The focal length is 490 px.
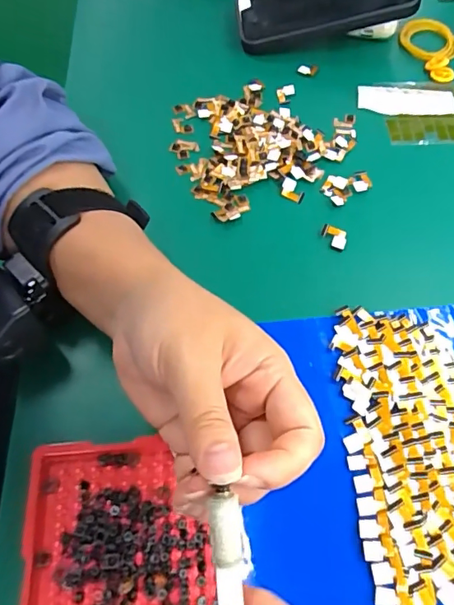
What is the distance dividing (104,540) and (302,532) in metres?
0.097

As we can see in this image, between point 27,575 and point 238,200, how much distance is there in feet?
0.799

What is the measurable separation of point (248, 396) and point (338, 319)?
0.115 metres

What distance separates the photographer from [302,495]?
270 millimetres

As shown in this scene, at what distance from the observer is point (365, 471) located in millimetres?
270

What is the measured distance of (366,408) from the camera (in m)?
0.286

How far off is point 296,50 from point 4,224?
0.291m

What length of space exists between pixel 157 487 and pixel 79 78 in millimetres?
365

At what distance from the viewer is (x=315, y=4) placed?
0.409 metres

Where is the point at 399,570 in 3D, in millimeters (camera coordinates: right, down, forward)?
(83, 127, 251)

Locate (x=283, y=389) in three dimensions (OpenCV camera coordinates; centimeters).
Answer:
(2.4, 3.5, 20.8)

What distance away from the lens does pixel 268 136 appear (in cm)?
36.5

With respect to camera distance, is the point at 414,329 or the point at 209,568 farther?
the point at 414,329

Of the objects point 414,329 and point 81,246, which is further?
point 414,329

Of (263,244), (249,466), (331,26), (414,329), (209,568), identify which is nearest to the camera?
(249,466)

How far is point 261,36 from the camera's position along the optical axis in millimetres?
408

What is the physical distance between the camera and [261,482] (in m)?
0.184

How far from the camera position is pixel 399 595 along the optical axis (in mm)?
245

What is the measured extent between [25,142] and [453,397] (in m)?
0.286

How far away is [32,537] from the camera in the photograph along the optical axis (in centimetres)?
25.2

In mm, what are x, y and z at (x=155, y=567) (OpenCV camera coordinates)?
(-33, 123, 250)

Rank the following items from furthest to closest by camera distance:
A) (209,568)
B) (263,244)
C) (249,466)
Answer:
1. (263,244)
2. (209,568)
3. (249,466)

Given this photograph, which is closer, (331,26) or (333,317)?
(333,317)
